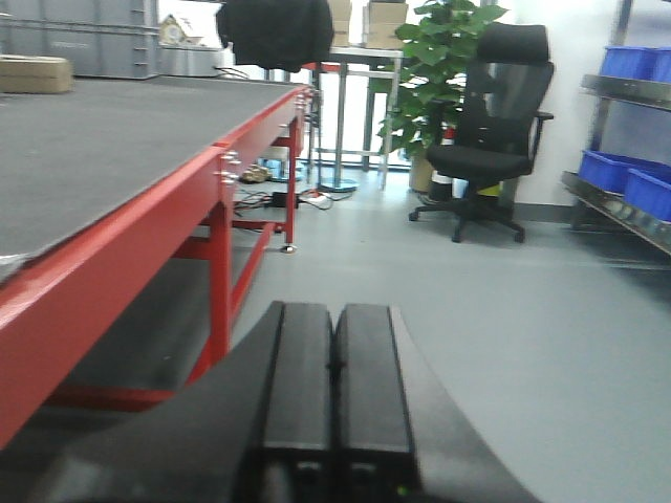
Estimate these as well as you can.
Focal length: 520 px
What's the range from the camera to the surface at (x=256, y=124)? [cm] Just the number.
131.4
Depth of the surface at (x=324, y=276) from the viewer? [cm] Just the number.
229.6
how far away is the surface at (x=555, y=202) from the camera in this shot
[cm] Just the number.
311.4
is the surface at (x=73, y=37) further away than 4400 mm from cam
no
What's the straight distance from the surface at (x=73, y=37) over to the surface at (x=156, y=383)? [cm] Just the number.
145.0
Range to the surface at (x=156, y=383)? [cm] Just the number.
149.5
